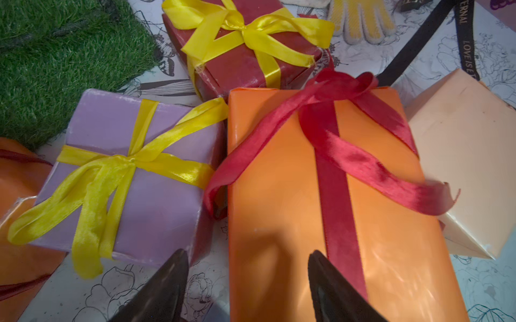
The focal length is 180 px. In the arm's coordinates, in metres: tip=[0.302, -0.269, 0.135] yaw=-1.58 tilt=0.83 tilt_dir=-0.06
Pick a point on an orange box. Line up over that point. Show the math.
Orange box: at (276, 233)
Going straight down, the gripper lands at: (248, 256)
Offset right in the picture: about 0.017 m
Offset up in the picture: about 0.012 m
Picture right, in the arm's axes = (cos(yaw), sin(yaw)) = (cos(-1.58), sin(-1.58)) = (-0.009, -1.000)
Picture up, in the arm's axes = (-sin(yaw), cos(yaw)) = (1.000, -0.009)
Move = offset right * picture right + offset up * picture up = 0.017 * (-0.009, -1.000) + 0.012 * (1.000, -0.009) = (0.012, -0.017) m
New position = tip + move = (0.302, -0.269) + (0.012, -0.017) = (0.314, -0.286) m
Distance to move = sqrt(0.012^2 + (-0.017)^2) = 0.021 m
Already lined up (within 0.02 m)? 0.021 >= 0.02, so no
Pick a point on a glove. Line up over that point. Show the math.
Glove: at (353, 16)
Going straight down, the gripper lands at: (248, 256)
Offset right in the picture: about 0.192 m
Offset up in the picture: about 0.348 m
Picture right, in the arm's axes = (cos(yaw), sin(yaw)) = (cos(-1.58), sin(-1.58)) = (-0.009, -1.000)
Picture up, in the arm's axes = (-sin(yaw), cos(yaw)) = (1.000, -0.009)
Move = offset right * picture right + offset up * picture up = 0.192 * (-0.009, -1.000) + 0.348 * (1.000, -0.009) = (0.346, -0.195) m
New position = tip + move = (0.302, -0.269) + (0.346, -0.195) = (0.648, -0.464) m
Distance to move = sqrt(0.346^2 + (-0.195)^2) = 0.397 m
Already lined up (within 0.02 m)? 0.397 >= 0.02, so no
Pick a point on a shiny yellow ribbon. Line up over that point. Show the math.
Shiny yellow ribbon: at (103, 176)
Going straight down, the gripper lands at: (248, 256)
Offset right in the picture: about -0.110 m
Offset up in the picture: about 0.050 m
Picture right, in the arm's axes = (cos(yaw), sin(yaw)) = (cos(-1.58), sin(-1.58)) = (-0.009, -1.000)
Picture up, in the arm's axes = (-sin(yaw), cos(yaw)) = (1.000, -0.009)
Move = offset right * picture right + offset up * picture up = -0.110 * (-0.009, -1.000) + 0.050 * (1.000, -0.009) = (0.051, 0.110) m
New position = tip + move = (0.302, -0.269) + (0.051, 0.110) = (0.353, -0.159) m
Distance to move = sqrt(0.051^2 + 0.110^2) = 0.121 m
Already lined up (within 0.02 m)? 0.121 >= 0.02, so no
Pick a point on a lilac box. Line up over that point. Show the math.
Lilac box: at (165, 223)
Going straight down, the gripper lands at: (248, 256)
Offset right in the picture: about -0.063 m
Offset up in the picture: about 0.018 m
Picture right, in the arm's axes = (cos(yaw), sin(yaw)) = (cos(-1.58), sin(-1.58)) = (-0.009, -1.000)
Picture up, in the arm's axes = (-sin(yaw), cos(yaw)) = (1.000, -0.009)
Move = offset right * picture right + offset up * picture up = -0.063 * (-0.009, -1.000) + 0.018 * (1.000, -0.009) = (0.019, 0.063) m
New position = tip + move = (0.302, -0.269) + (0.019, 0.063) = (0.321, -0.206) m
Distance to move = sqrt(0.019^2 + 0.063^2) = 0.066 m
Already lined up (within 0.02 m)? 0.066 >= 0.02, so no
